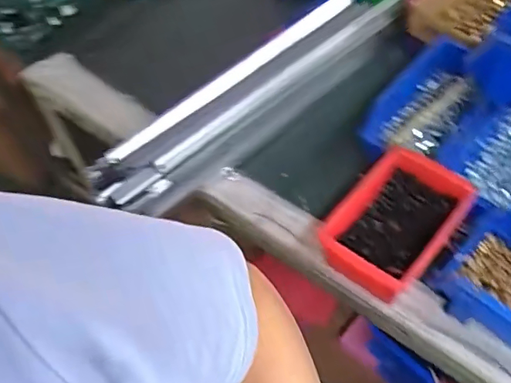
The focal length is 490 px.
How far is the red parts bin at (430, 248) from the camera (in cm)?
49.6
